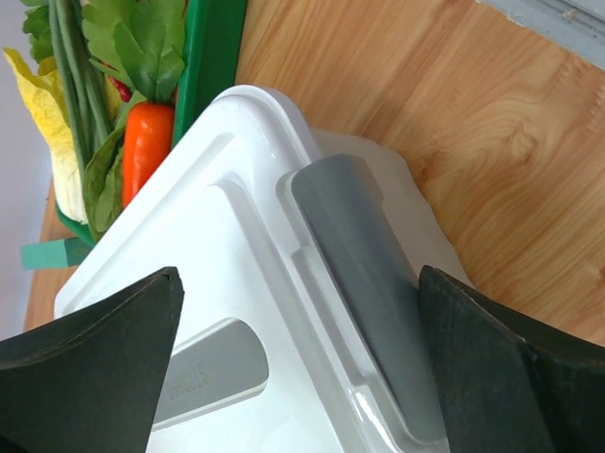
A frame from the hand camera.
farthest of the spot at (545,385) and the spot at (49,165): the spot at (49,165)
the spot at (509,60) camera distance: 24.4 centimetres
the spot at (261,210) observed depth: 16.8 centimetres
measured depth of the spot at (394,262): 15.0 centimetres
